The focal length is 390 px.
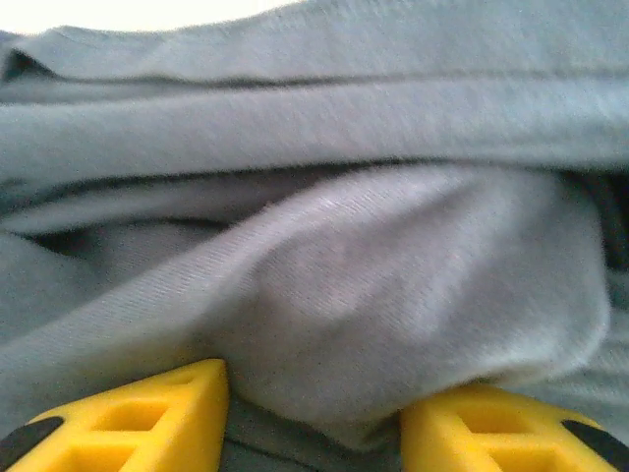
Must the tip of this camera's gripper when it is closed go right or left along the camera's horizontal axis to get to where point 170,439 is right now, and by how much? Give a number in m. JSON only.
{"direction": "left", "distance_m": 0.022}

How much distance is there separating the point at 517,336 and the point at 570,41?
0.168 feet

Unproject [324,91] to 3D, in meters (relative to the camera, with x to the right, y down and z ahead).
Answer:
(0.003, -0.028, 0.073)

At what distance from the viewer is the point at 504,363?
6.4 cm

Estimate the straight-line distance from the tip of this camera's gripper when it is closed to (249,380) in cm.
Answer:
1.8

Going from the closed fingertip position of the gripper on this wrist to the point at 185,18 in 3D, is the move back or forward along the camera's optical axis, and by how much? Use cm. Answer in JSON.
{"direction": "forward", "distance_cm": 9.9}

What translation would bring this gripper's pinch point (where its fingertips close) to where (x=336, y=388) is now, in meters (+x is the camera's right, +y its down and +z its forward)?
(0.005, -0.006, -0.021)

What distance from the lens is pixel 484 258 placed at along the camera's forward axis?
0.216 feet

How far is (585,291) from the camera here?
0.067 metres

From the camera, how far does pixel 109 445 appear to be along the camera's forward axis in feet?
0.193

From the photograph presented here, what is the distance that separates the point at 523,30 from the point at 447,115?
2.0 centimetres

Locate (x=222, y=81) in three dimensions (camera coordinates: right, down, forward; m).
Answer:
(-0.018, -0.033, 0.080)

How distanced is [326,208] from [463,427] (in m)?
0.043

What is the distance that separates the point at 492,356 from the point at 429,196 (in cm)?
2.9

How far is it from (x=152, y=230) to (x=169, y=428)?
0.146 ft

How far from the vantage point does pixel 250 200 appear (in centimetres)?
8.4

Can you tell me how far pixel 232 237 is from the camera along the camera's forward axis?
7.5cm

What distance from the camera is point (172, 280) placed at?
2.90 inches

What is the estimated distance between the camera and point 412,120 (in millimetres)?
69

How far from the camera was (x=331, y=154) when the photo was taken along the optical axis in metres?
0.073

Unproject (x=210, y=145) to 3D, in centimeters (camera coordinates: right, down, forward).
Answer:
(-1.9, -1.9, 7.7)

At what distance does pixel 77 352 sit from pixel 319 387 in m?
0.048
